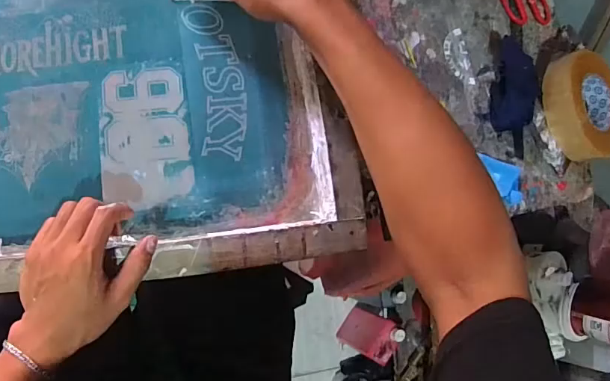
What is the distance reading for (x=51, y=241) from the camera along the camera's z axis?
32.0 cm

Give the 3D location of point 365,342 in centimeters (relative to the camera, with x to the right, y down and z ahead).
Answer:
(14.5, 33.0, 97.5)

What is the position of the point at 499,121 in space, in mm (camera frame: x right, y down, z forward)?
(248, -82, 539)

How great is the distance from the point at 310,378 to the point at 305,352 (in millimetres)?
72

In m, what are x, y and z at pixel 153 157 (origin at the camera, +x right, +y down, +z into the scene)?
(-0.143, -0.031, 0.420)

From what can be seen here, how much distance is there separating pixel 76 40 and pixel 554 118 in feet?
1.90

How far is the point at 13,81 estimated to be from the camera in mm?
379

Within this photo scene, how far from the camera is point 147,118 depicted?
0.42 m

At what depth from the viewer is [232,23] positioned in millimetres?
454

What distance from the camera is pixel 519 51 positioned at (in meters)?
0.54

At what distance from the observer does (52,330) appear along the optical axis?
0.30 m

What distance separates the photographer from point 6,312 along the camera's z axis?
0.39 metres

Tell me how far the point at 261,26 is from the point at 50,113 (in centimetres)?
23.4

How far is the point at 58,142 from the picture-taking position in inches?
15.29

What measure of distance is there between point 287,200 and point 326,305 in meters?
0.72

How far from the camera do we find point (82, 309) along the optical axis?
31.2cm
